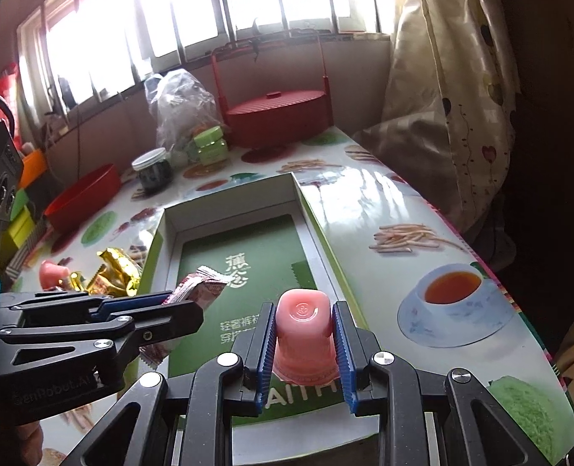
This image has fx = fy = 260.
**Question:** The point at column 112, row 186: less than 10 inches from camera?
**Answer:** no

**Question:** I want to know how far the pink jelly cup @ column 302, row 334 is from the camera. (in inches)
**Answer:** 4.1

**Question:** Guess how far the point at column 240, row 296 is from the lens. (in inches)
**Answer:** 7.6

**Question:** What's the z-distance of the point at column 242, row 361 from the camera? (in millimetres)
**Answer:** 77

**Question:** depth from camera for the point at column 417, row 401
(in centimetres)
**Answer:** 5.2

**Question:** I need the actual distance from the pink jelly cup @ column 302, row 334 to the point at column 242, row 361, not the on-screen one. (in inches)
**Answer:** 1.4

